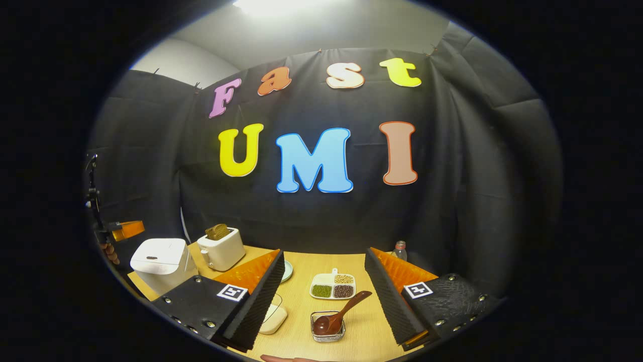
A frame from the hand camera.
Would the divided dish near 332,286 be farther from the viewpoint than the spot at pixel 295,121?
Nope
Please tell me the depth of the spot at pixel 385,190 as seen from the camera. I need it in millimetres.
Around 648 millimetres.
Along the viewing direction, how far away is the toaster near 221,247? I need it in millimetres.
The depth is 530 millimetres.
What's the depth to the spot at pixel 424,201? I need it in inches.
The depth is 24.3 inches.
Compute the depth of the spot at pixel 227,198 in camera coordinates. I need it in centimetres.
I'd say 81.7 centimetres.
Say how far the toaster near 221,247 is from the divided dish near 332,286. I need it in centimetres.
Just about 47.7 centimetres.
